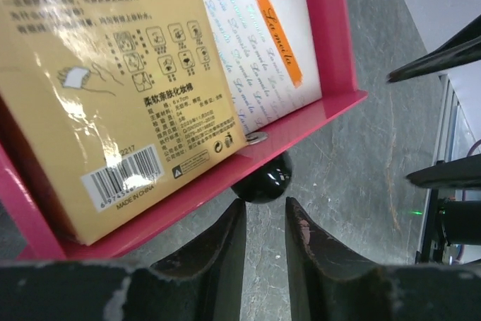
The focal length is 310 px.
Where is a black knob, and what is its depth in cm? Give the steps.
Position in the image: (260, 187)
Edge pixels: (242, 200), (292, 167)
Apparent size = √((292 - 242)² + (200 - 167)²) = 60 px
True size ≈ 2.7 cm
Depth = focal length × true size / apparent size = 310 × 2.7 / 60 = 13.9 cm
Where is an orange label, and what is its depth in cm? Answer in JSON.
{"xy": [269, 14], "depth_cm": 15.8}
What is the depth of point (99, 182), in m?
0.085
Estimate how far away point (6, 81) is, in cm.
7.0
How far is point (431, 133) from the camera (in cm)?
49.6
